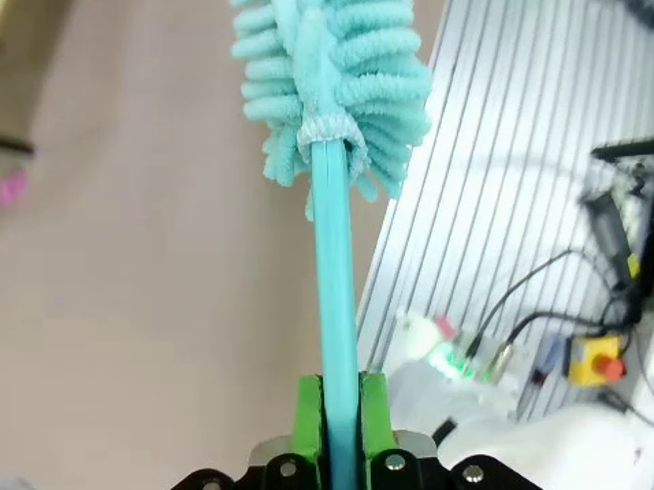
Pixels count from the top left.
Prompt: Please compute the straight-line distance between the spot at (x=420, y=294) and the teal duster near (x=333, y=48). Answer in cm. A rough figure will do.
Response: 61 cm.

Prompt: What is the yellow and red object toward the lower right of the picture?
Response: It looks like an emergency stop button.

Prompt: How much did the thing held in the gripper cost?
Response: Can't tell from the photo.

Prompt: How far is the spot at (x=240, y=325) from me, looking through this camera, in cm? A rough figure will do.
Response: 53 cm.

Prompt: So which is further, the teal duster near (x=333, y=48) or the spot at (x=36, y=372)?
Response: The spot at (x=36, y=372).

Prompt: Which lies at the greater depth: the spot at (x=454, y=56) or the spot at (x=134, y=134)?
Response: The spot at (x=454, y=56).

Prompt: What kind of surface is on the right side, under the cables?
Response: It is a silvery metal surface with parallel grooves.

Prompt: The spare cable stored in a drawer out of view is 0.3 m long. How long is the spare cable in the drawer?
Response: The spare cable in the drawer is 0.3 m long.

